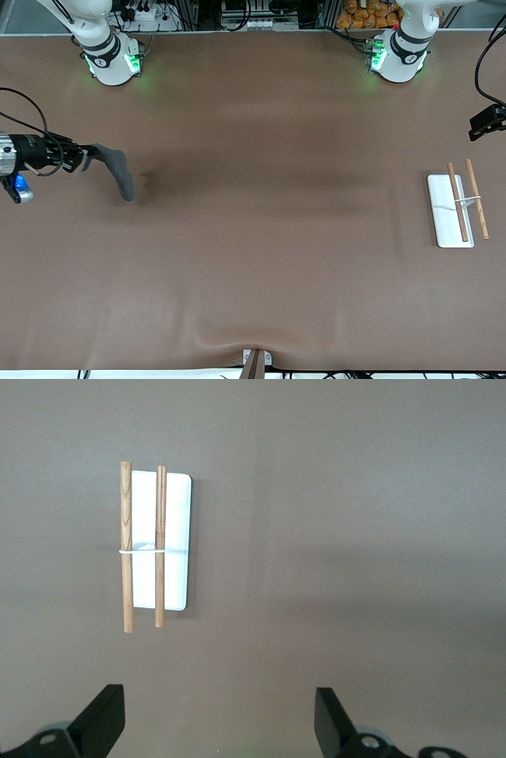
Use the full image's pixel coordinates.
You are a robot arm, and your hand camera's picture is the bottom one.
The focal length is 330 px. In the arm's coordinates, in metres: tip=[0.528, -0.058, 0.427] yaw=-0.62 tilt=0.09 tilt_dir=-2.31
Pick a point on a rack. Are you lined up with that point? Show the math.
Rack: pixel (159, 547)
Spot straight below the gripper: (237, 575)
Gap right in the image ~ -0.112 m
Gap up in the image ~ 0.060 m
Image right, in the arm's axes = (cos(yaw), sin(yaw)) = (cos(-0.62), sin(-0.62)) = (0.814, -0.581)
Image up, in the arm's axes = (-sin(yaw), cos(yaw)) = (0.581, 0.814)
Move = gap right * image right + gap up * image up = -0.112 * (0.814, -0.581) + 0.060 * (0.581, 0.814) = (-0.056, 0.114) m
Goal = tip + move = (0.528, -0.058) + (-0.056, 0.114) = (0.472, 0.056) m
Length of the move = sqrt((-0.056)**2 + 0.114**2) = 0.127 m
Lined up (within 0.02 m)? 0.127 >= 0.02, so no
